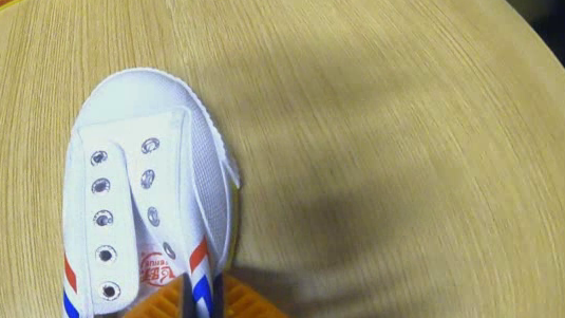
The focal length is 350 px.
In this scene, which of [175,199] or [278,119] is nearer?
[175,199]

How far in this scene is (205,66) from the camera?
0.224 metres

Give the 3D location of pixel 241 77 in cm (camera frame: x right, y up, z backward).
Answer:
(-2.5, 6.0, -21.8)

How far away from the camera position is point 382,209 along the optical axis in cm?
17.4

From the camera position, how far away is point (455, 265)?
0.159 meters

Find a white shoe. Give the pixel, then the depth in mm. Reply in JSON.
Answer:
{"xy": [148, 189], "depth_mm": 142}

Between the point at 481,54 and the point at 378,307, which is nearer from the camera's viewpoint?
the point at 378,307

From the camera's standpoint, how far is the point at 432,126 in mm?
194

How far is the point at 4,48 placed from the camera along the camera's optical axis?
0.245 meters

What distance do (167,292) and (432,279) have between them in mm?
127

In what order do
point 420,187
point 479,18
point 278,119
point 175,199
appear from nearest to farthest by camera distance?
point 175,199 → point 420,187 → point 278,119 → point 479,18

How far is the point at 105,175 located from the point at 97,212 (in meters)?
0.021

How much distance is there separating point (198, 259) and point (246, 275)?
41mm

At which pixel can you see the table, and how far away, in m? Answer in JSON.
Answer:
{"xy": [393, 95], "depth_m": 0.205}

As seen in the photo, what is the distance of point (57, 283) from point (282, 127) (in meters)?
0.171

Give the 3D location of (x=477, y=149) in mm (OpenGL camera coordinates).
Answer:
(120, 4, -186)

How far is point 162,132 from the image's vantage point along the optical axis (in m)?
0.153

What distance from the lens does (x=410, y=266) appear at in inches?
6.32

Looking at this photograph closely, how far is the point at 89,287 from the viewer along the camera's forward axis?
4.63 inches
